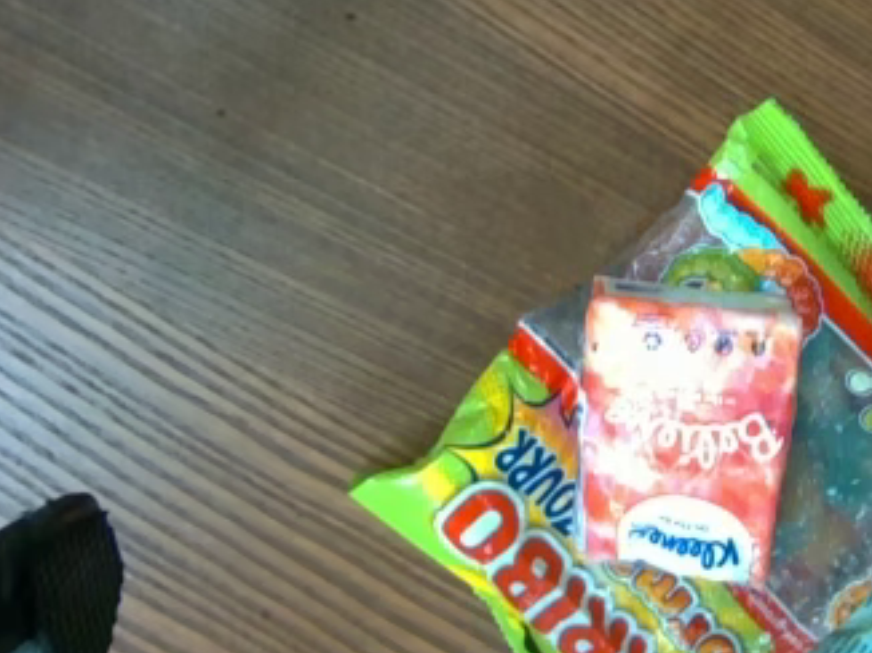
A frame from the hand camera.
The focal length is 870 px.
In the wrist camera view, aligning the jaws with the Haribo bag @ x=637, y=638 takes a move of 2 centimetres right and 14 centimetres down.
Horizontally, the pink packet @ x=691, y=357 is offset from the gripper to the right.
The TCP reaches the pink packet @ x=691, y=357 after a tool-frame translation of 3 centimetres right, 5 centimetres down and 10 centimetres forward.
